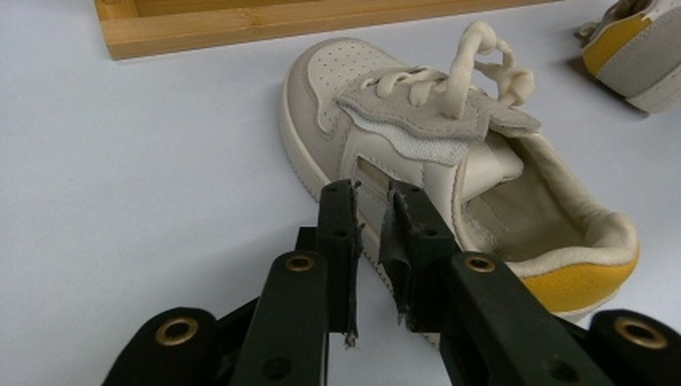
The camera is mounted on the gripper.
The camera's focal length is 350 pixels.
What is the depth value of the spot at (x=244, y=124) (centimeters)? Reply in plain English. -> The depth of the spot at (x=244, y=124) is 17.8 centimeters.
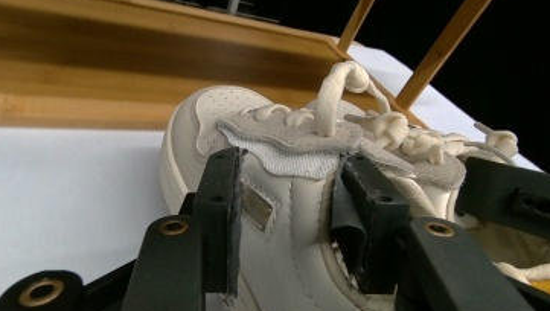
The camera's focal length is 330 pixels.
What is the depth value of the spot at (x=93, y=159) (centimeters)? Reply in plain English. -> The depth of the spot at (x=93, y=159) is 18.9 centimeters.
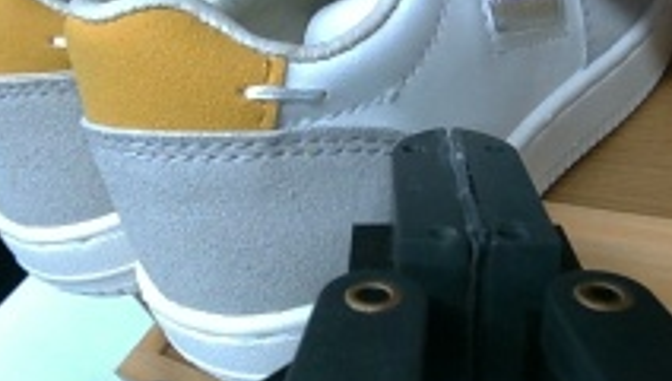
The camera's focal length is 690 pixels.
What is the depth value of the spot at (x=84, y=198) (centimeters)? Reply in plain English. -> The depth of the spot at (x=84, y=198) is 16.9 centimeters.
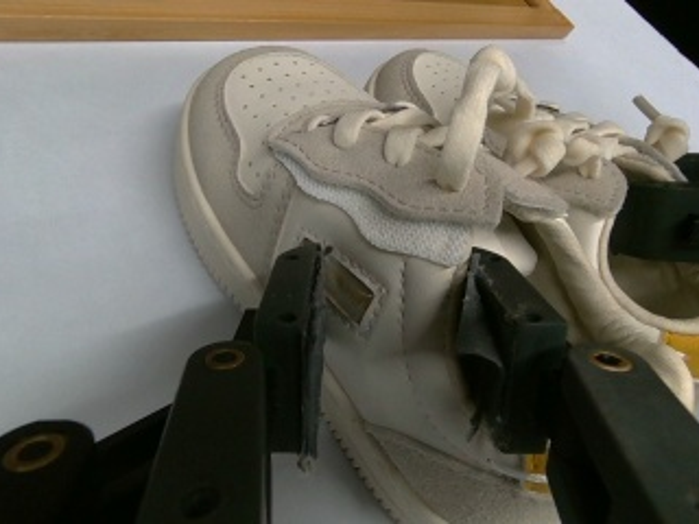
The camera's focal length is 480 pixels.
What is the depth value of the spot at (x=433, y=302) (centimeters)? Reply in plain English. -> The depth of the spot at (x=433, y=302) is 8.5 centimeters.
